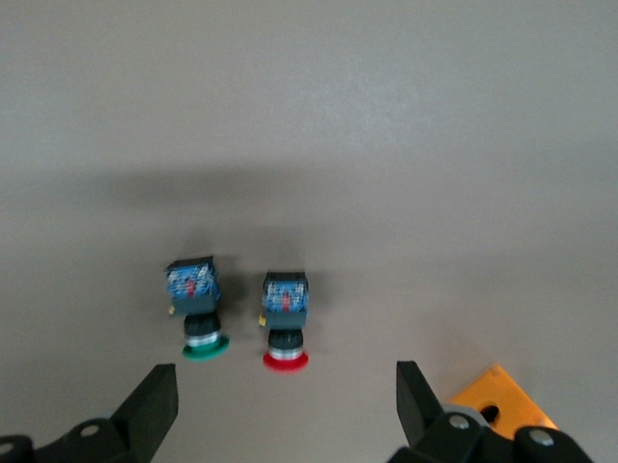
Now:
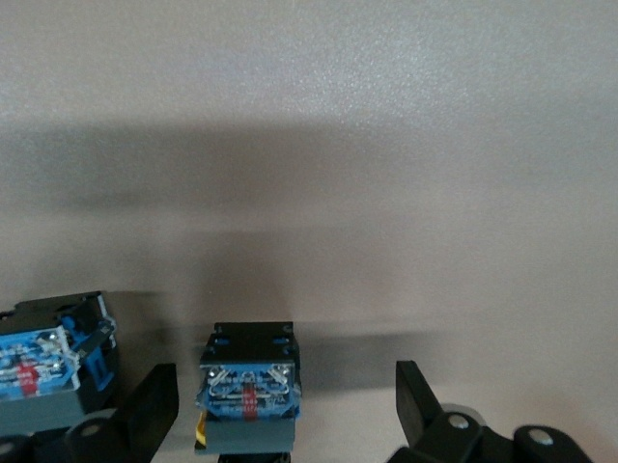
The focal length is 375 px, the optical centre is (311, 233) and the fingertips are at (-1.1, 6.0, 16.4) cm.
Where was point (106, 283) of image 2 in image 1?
[216, 250]
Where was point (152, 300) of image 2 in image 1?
[236, 260]
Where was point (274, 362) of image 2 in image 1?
[297, 283]
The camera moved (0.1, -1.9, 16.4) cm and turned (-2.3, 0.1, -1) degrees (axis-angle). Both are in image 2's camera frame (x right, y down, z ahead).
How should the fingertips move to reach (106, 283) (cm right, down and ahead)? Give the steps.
Same point in image 1: (216, 250)
Lens distortion: small
Corrected for the turn = (216, 250) rotated by (2.3, -0.1, 1) degrees = (215, 233)
Shift in x = 215 - 106 = 109 px
Pixels from centre = 215 - 311 = -96 px
Depth = (focal length · move right - pixels from centre · move ahead) / shift = (375 · 0.1 - (-96) · 16.4) / 109 = (37.5 - (-1574.4)) / 109 = 1611.9 / 109 = 14.8 cm
Right of the camera = (x - centre x) · depth / focal length = (106 - 311) · 14.8 / 375 = -8.1 cm
Down from the camera = (y - centre y) · depth / focal length = (283 - 233) · 14.8 / 375 = 2.0 cm
Offset = (right, down, depth) - fingertips = (-8.1, 2.0, 14.8) - (-1.1, 6.0, 16.4) = (-7.0, -4.0, -1.6) cm
Is that point where the fingertips would close? no
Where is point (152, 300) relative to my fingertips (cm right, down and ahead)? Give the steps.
Same point in image 1: (236, 260)
Lens distortion: small
Corrected for the turn = (236, 260) rotated by (2.3, -0.1, 1) degrees = (235, 244)
Shift in x = 235 - 152 = 83 px
Pixels from centre = 235 - 311 = -76 px
Depth = (focal length · move right - pixels from centre · move ahead) / shift = (375 · 0.1 - (-76) · 16.4) / 83 = (37.5 - (-1246.4)) / 83 = 1283.9 / 83 = 15.5 cm
Right of the camera = (x - centre x) · depth / focal length = (152 - 311) · 15.5 / 375 = -6.6 cm
Down from the camera = (y - centre y) · depth / focal length = (300 - 233) · 15.5 / 375 = 2.8 cm
Offset = (right, down, depth) - fingertips = (-6.6, 2.8, 15.5) - (-1.1, 6.0, 16.4) = (-5.5, -3.2, -0.9) cm
Is that point where the fingertips would close? no
